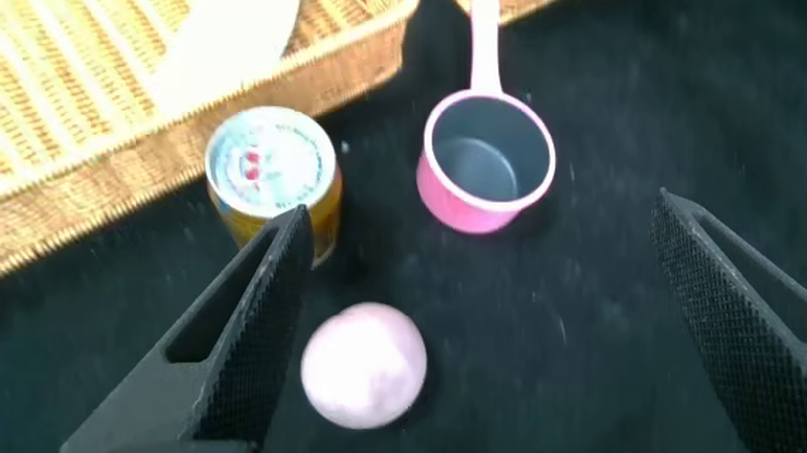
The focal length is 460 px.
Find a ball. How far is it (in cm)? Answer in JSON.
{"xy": [363, 357], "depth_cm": 23.7}
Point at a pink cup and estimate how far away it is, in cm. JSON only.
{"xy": [489, 159], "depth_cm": 34.7}
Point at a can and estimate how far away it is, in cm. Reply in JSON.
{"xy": [272, 169], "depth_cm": 22.3}
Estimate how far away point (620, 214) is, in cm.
36.6
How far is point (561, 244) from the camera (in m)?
0.34
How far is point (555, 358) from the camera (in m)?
0.31
